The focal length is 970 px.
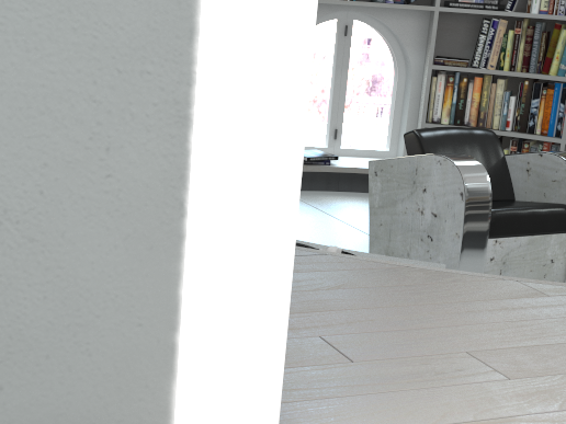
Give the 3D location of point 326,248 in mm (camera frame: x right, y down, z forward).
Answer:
(132, 112, 3030)

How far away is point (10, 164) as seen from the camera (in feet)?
3.71

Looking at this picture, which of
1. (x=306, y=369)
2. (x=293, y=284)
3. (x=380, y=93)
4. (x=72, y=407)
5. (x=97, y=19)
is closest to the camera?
(x=97, y=19)

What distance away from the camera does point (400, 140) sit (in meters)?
7.13

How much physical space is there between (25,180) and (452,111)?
5741 mm

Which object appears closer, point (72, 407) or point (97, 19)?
point (97, 19)

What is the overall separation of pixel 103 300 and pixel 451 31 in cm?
593

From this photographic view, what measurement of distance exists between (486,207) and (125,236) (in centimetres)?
332

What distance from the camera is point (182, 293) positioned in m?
1.27

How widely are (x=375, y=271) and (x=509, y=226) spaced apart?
2.25 metres

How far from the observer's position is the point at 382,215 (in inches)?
189

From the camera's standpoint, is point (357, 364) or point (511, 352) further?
point (511, 352)

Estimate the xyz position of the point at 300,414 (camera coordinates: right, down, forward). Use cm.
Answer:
(3, 32, 153)

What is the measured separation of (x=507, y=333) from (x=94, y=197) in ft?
3.59

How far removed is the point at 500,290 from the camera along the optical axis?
7.52ft

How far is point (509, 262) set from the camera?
14.8 ft

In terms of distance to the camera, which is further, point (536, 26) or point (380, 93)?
point (380, 93)

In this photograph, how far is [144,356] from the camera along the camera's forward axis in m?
1.27

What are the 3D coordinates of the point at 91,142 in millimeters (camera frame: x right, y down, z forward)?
(-232, -84, 1166)

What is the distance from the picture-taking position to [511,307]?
2.18 metres

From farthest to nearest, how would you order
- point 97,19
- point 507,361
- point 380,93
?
point 380,93
point 507,361
point 97,19

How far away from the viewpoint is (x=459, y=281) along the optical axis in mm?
2341

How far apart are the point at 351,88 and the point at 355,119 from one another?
112cm
